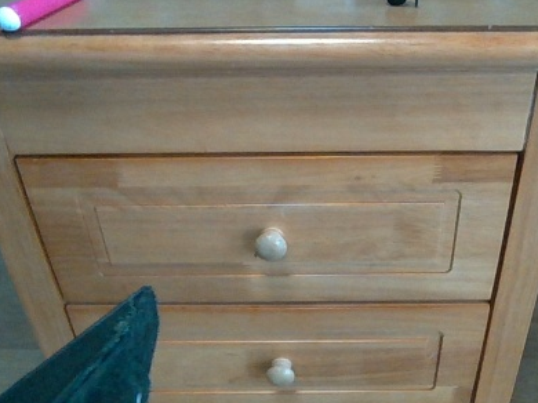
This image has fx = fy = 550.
How far is the fingertip position from the drawer near column 371, row 227?
Roughly 0.334m
can u tell if the round knob near column 269, row 243 is left or right of gripper
Left
How much left-right adjustment before the fingers are lined up with the pink marker near column 15, row 15?
Left: 0.204m
